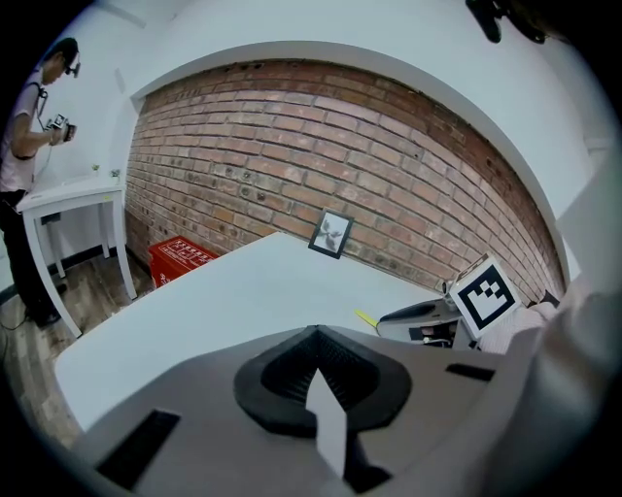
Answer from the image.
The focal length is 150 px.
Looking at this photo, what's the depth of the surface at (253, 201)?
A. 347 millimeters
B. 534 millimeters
B

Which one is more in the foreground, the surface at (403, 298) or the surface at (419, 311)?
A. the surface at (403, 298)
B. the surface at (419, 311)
B

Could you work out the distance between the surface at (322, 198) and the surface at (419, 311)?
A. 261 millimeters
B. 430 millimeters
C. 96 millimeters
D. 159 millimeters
B

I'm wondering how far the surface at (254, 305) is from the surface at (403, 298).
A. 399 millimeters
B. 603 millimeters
A

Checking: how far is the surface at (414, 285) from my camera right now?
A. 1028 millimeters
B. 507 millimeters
B

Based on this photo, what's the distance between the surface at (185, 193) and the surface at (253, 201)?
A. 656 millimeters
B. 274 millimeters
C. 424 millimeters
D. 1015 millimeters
C

